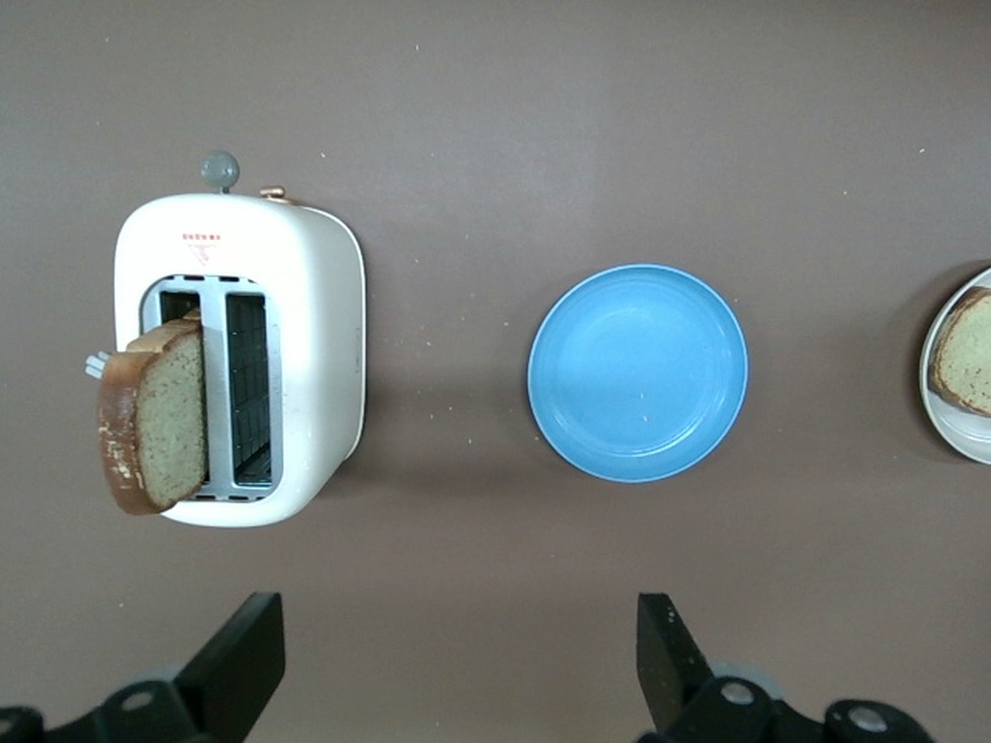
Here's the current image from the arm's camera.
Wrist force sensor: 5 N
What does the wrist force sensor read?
The wrist force sensor reads 5 N.
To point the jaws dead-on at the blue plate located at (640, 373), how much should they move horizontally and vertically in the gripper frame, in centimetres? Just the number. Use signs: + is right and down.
[13.8, -3.2]
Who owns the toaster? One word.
Unknown
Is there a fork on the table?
No, there is no fork in view.
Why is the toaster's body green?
The toaster's body is actually white, not green.
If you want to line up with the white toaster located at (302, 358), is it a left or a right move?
left
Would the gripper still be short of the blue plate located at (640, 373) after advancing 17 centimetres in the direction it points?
yes
